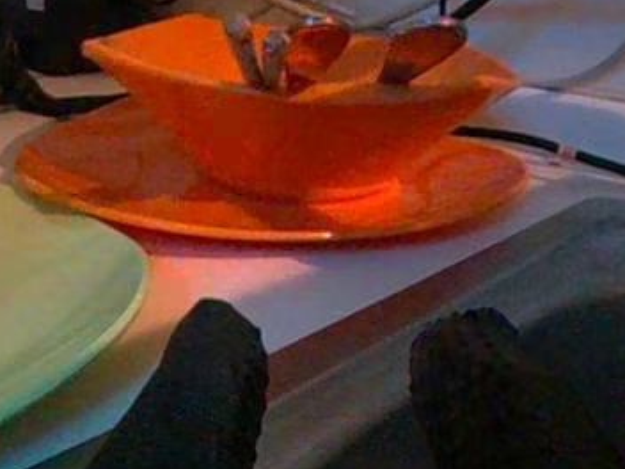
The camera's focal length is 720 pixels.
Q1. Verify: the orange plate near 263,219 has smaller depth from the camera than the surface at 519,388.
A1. No.

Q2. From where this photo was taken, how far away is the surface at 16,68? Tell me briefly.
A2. 461 mm from the camera.

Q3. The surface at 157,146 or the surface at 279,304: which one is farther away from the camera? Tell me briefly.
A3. The surface at 157,146 is deeper.

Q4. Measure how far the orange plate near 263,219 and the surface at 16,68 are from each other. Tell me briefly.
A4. Roughly 276 mm in a straight line.

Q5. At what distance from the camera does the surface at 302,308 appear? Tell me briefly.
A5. I'd estimate 220 mm.

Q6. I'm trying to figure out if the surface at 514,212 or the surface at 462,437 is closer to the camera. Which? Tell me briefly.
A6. Going with the surface at 462,437.

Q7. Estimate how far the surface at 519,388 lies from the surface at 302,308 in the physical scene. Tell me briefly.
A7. Somewhere around 144 mm.

